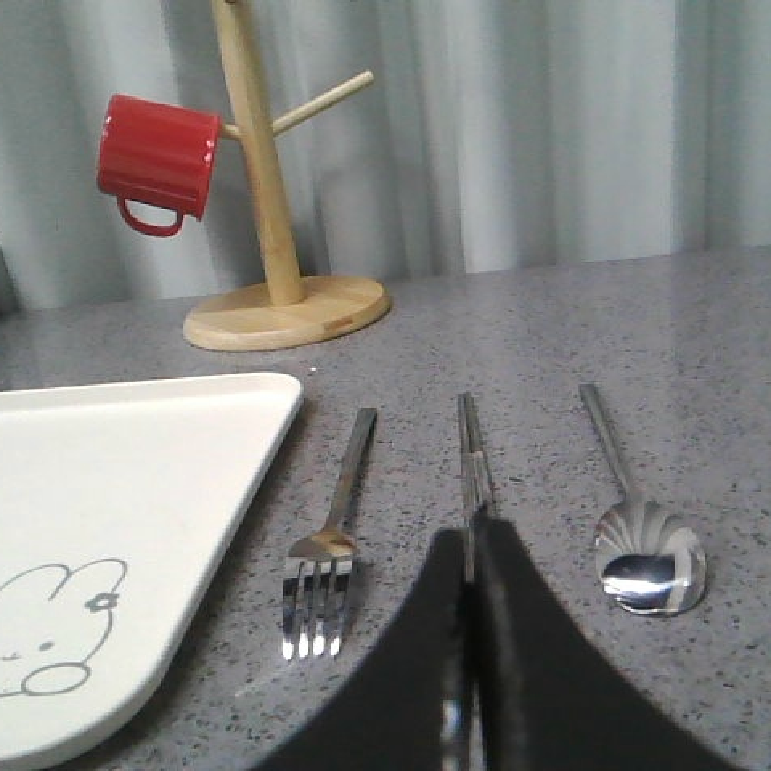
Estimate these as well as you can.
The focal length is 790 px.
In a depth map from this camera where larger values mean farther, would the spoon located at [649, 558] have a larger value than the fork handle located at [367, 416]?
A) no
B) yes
A)
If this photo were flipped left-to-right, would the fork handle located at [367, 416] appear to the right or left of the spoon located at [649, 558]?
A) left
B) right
B)
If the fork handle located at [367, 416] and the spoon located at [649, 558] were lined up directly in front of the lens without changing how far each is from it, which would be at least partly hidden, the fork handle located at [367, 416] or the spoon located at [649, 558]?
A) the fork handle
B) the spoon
A)
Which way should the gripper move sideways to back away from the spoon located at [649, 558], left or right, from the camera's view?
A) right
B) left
B)
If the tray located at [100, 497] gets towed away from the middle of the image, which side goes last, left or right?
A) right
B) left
A)
